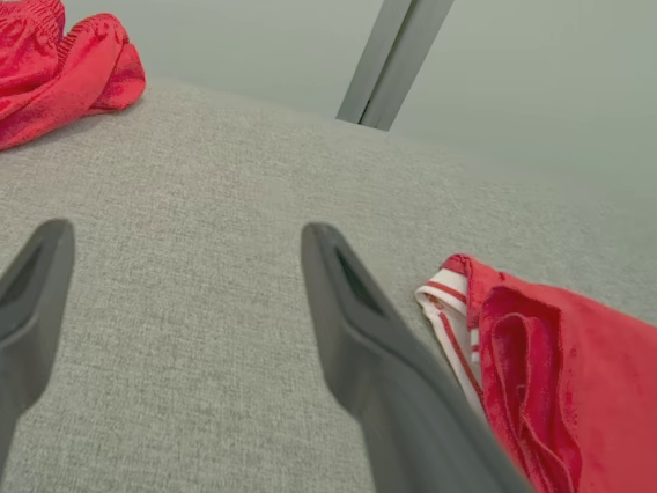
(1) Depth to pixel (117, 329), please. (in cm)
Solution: 21.0
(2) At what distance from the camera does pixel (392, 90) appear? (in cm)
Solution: 77.6
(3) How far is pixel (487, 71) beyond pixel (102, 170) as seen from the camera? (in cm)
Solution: 48.9
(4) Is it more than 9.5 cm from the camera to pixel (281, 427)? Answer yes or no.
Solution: yes
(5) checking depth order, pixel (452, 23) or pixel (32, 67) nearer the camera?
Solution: pixel (32, 67)
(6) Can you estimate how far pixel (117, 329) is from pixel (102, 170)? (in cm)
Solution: 10.9
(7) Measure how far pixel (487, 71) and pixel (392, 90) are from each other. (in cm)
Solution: 11.4
